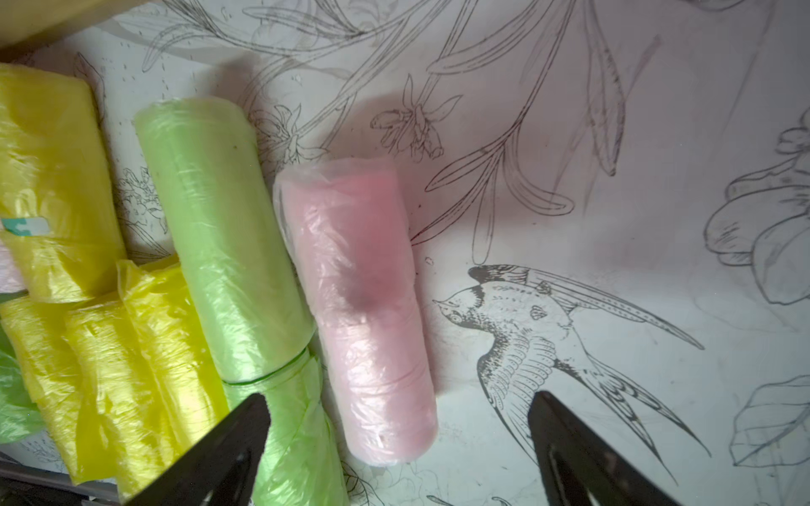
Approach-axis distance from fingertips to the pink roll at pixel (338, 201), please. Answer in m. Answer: 0.052 metres in the pointing direction.
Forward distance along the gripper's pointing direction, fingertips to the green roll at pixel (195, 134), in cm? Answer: That'd be 8.3 centimetres.
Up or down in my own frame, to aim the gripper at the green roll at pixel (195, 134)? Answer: Shift up.
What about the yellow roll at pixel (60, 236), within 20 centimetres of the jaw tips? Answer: No
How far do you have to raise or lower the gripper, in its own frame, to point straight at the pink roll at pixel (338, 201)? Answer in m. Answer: It's 0.051 metres up.
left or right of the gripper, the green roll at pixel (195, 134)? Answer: Easy: left.
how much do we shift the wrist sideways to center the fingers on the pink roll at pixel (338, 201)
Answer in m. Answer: I'd say 0.026 metres to the left.
